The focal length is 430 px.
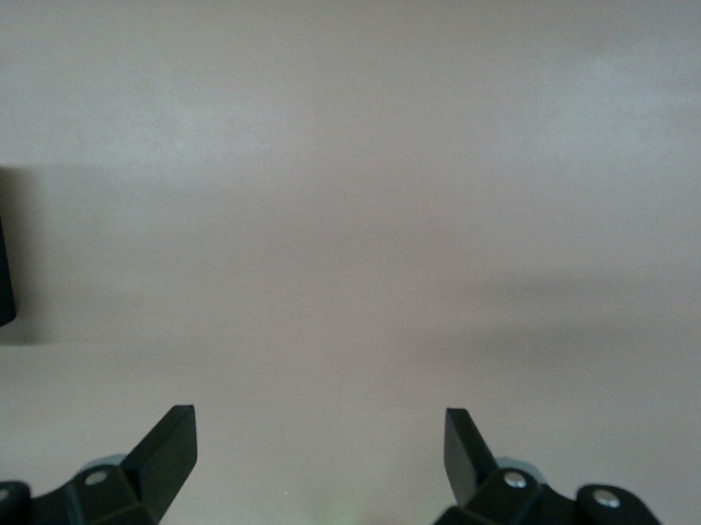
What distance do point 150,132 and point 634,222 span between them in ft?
2.124

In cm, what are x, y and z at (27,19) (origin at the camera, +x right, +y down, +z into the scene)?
(-40.7, -30.7, 52.8)

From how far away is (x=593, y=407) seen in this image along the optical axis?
1.983 feet

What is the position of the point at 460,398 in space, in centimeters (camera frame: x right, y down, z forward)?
(15.4, 19.3, 60.7)

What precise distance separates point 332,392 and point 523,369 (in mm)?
273

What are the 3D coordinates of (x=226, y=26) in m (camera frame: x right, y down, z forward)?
(-0.158, -0.296, 0.524)

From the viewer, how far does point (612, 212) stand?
554mm

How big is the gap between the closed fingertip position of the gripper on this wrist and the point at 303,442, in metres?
0.509

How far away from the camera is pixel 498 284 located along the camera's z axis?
576 millimetres

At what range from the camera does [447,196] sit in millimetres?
556

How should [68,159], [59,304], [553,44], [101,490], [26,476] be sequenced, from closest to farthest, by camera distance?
1. [101,490]
2. [553,44]
3. [68,159]
4. [59,304]
5. [26,476]

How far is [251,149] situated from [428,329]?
1.117 feet

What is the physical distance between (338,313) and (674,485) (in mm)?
560

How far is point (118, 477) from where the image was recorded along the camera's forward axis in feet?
0.347

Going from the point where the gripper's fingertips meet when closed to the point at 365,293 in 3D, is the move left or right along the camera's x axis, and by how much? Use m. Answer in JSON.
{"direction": "right", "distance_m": 0.027}

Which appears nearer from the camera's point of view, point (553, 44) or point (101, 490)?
point (101, 490)

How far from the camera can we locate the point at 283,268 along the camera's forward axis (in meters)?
0.578

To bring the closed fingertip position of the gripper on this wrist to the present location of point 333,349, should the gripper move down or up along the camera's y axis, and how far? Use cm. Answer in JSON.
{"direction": "down", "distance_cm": 6.1}

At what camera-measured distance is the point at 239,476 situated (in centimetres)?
63.9

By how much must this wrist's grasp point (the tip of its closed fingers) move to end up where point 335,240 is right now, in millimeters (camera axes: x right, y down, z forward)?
(-13, -92, 406)

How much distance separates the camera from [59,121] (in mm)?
549

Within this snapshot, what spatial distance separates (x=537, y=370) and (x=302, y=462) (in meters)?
0.368

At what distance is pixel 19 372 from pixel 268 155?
0.488 meters

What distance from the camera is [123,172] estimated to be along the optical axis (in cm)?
56.0

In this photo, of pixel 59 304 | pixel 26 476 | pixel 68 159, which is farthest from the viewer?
pixel 26 476

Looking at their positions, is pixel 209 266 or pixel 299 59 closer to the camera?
pixel 299 59

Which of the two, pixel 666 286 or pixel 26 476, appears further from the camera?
pixel 26 476
